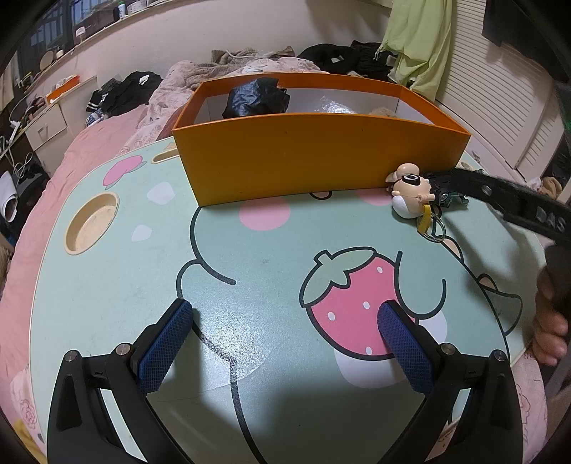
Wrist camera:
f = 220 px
Say which is more distant from the camera: the point at [391, 404] or the orange box at [317, 153].
The orange box at [317, 153].
I want to know how far the doll keychain at [411, 193] is from the camera.
5.4 inches.
Work out how far the table at [106, 267] is from the camera's viewpoint.
4.9 inches.
